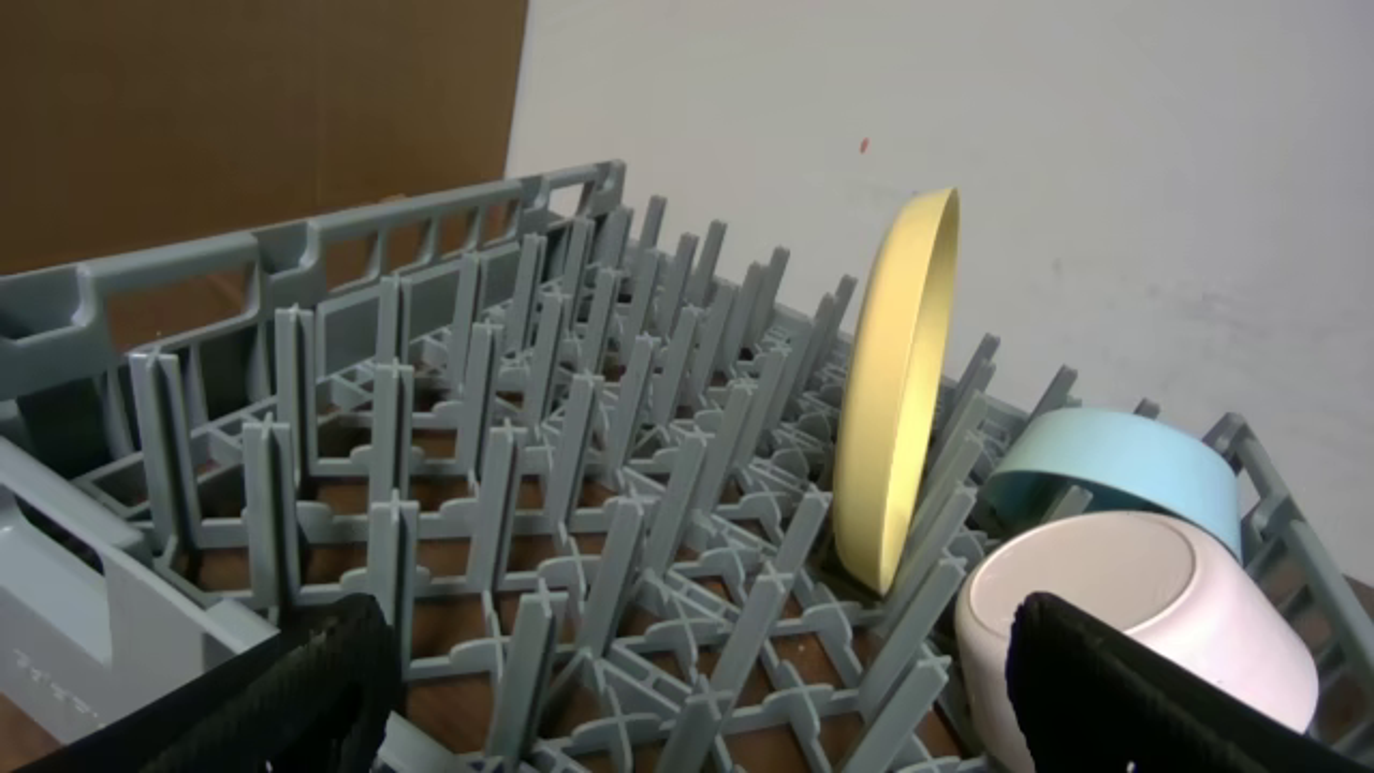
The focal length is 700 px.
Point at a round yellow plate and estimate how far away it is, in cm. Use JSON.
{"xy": [909, 301], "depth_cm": 24.5}
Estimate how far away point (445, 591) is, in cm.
28.5
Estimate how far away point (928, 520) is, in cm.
35.0
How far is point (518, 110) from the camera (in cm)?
69.0
